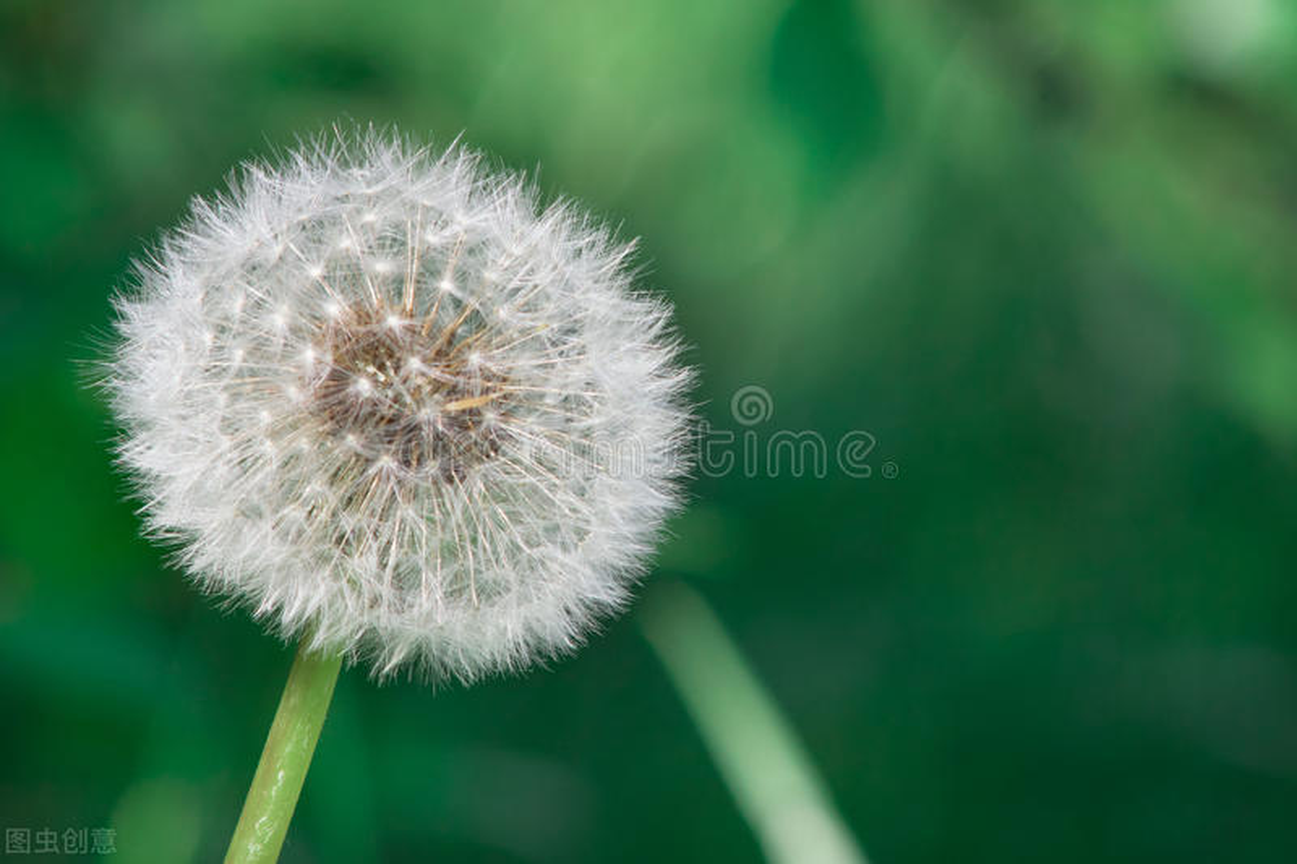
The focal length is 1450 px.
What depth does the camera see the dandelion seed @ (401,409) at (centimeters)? Maybe 11.2cm.
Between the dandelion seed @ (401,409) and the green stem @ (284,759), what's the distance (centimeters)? Approximately 2.7cm.
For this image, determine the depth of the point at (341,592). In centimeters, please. I'd say 11.0cm.
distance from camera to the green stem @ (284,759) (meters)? I'd say 0.104m.
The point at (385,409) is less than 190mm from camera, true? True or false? True
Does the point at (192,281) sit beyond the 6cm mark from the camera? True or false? True
